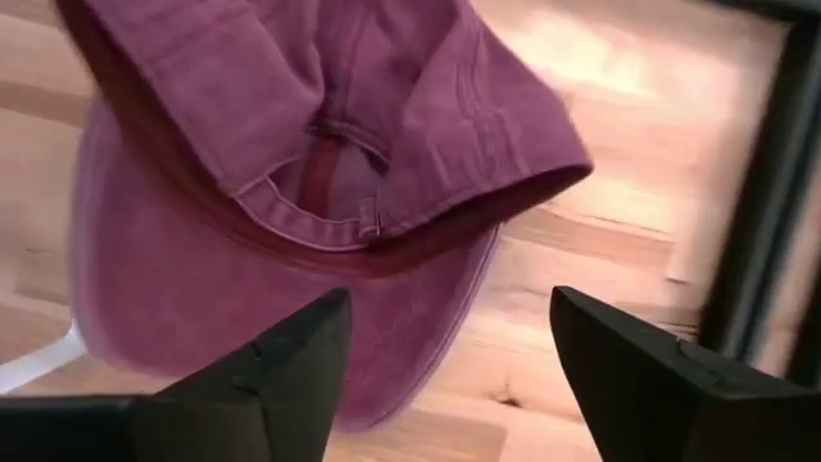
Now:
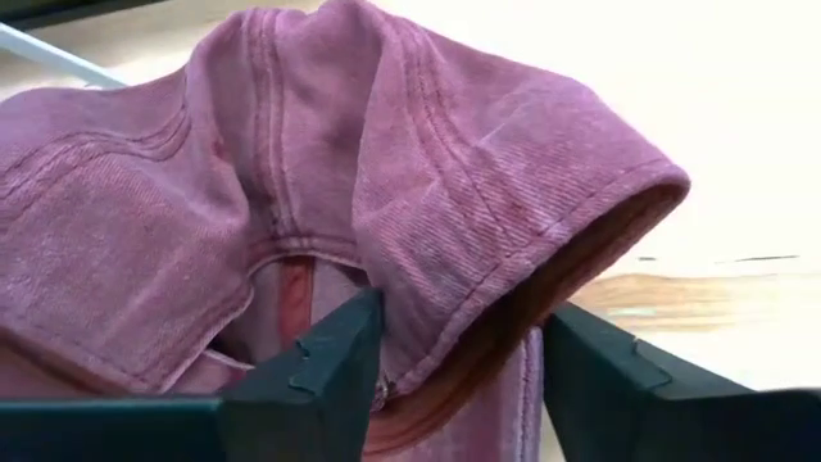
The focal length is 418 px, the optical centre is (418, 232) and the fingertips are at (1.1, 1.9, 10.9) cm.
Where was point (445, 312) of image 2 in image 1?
[449, 191]
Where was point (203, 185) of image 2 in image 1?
[292, 58]
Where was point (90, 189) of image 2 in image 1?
[243, 34]
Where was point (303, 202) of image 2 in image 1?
[358, 98]
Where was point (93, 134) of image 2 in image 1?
out of view
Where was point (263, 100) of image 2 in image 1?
[349, 11]
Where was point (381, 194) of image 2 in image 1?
[430, 113]
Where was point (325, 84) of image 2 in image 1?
[403, 24]
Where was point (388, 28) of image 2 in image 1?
[463, 9]
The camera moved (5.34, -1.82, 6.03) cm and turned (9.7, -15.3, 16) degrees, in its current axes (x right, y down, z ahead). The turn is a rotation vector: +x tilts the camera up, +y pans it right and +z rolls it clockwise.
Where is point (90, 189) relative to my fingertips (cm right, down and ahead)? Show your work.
Same point in image 1: (243, 34)
Lens distortion: small
Corrected for the turn = (243, 34) rotated by (-9.7, 15.3, -16) degrees = (336, 160)
Shift in x = 336 - 90 = 246 px
Pixels from centre = 336 - 418 = -82 px
Depth = (focal length × move right - pixels from centre × move ahead) / shift = (418 × 5.34 - (-82) × 6.03) / 246 = (2232.12 - (-494.46)) / 246 = 2726.58 / 246 = 11.1 cm
Right of the camera = (x - centre x) × depth / focal length = (90 - 418) × 11.1 / 418 = -8.7 cm
Down from the camera = (y - centre y) × depth / focal length = (189 - 232) × 11.1 / 418 = -1.1 cm
Offset = (right, down, depth) - fingertips = (-8.7, -1.1, 11.1) - (1.1, 1.9, 10.9) = (-9.8, -3.0, 0.2) cm
Between the fingers? no
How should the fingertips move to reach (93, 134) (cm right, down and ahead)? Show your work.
Same point in image 1: out of view, so can't triangulate
Depth ≈ 11.5 cm
Right of the camera ≈ -9.1 cm
Down from the camera ≈ -2.7 cm
Offset = (right, down, depth) - fingertips = (-9.1, -2.7, 11.5) - (1.1, 1.9, 10.9) = (-10.2, -4.6, 0.6) cm
Between the fingers? no
